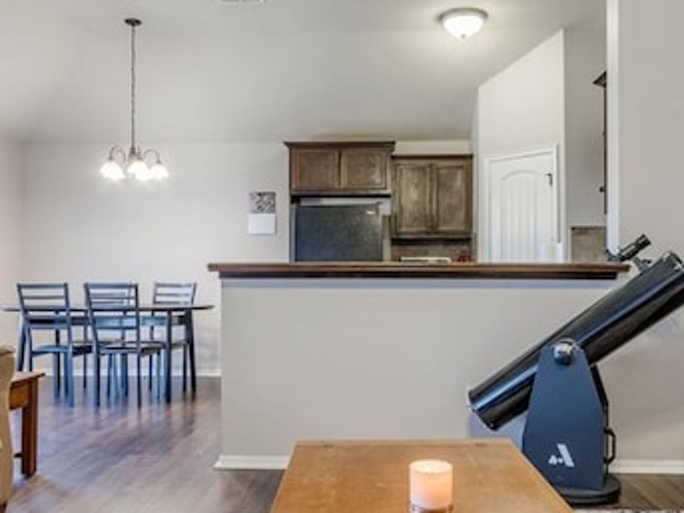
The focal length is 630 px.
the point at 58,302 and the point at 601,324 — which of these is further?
the point at 58,302

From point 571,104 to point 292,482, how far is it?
419cm

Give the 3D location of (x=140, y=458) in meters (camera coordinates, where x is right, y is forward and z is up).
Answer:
(-1.08, 3.45, -1.09)

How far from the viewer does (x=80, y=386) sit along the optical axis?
5.88m

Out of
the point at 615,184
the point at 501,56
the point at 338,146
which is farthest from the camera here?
the point at 338,146

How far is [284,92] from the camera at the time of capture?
5.93 meters

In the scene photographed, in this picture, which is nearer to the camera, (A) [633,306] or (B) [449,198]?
(A) [633,306]

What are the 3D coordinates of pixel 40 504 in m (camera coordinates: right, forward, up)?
(-1.30, 2.79, -1.07)

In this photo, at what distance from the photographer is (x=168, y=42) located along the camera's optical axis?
17.3 ft

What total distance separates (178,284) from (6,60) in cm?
244

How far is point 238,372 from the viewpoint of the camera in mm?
3309

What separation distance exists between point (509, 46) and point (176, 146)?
351 centimetres

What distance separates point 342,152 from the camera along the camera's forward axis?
633cm

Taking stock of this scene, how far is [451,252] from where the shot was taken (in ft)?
20.8

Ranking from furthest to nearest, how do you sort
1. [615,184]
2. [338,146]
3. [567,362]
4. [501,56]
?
[338,146]
[501,56]
[615,184]
[567,362]

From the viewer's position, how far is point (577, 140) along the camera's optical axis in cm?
487

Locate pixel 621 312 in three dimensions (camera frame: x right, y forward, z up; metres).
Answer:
(1.24, 2.75, -0.25)

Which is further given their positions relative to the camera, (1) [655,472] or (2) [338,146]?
(2) [338,146]

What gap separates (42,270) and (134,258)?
97 centimetres

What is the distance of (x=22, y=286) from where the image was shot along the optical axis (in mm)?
5202

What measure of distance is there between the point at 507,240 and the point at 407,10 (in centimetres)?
207

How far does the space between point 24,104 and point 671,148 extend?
5390mm

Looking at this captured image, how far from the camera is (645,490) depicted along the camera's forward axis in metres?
2.87
